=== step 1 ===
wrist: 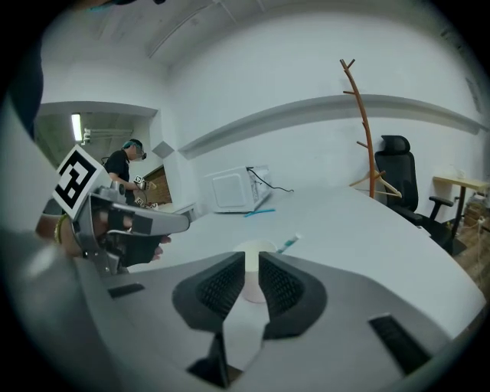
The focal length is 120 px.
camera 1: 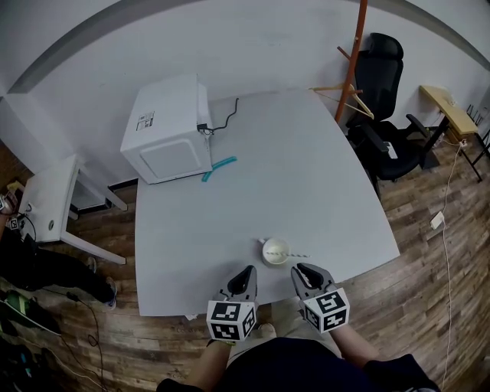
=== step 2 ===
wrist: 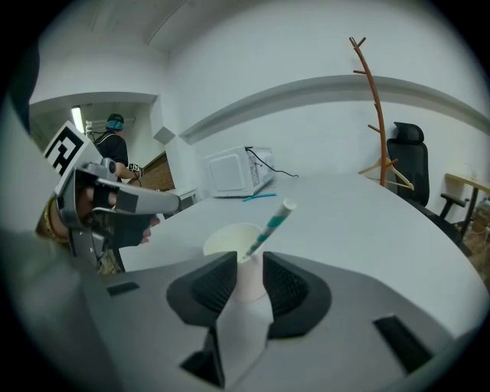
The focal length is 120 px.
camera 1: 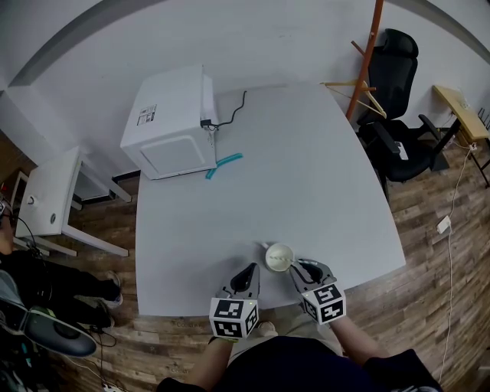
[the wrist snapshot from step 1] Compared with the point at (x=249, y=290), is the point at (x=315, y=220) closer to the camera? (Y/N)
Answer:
N
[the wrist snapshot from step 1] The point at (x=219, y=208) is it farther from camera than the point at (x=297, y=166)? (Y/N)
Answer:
N
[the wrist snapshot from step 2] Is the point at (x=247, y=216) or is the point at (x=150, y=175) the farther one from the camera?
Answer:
the point at (x=150, y=175)
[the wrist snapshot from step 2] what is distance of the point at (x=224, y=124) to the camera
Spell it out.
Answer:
one hundred thirteen centimetres
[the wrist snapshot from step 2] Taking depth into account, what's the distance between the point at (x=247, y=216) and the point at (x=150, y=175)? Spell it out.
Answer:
three hundred thirty centimetres
